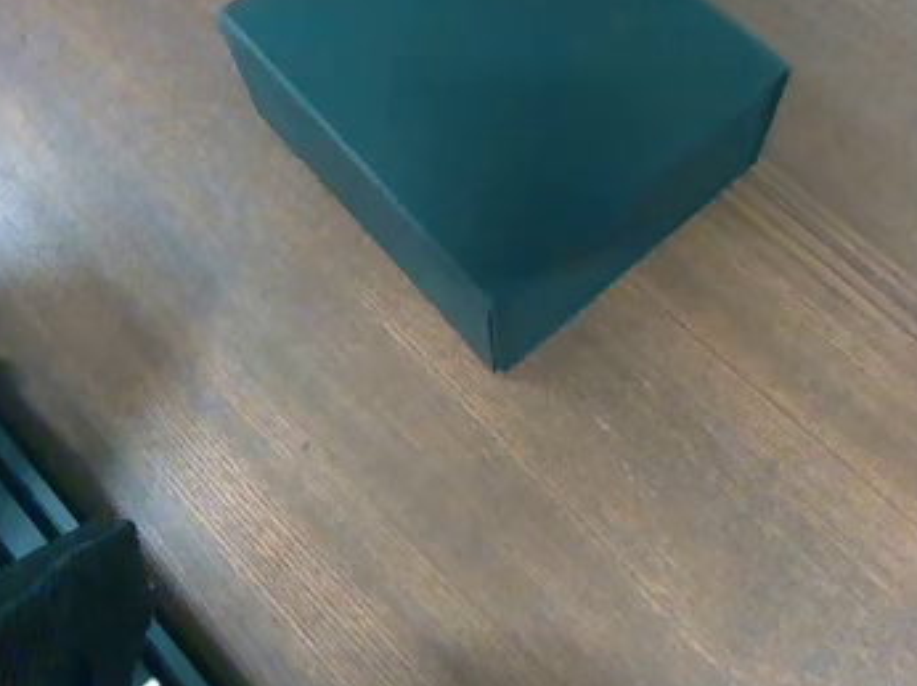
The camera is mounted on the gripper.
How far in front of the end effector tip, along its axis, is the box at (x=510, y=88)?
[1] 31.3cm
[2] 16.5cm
[1]
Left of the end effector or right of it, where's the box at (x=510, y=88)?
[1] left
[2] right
[1]
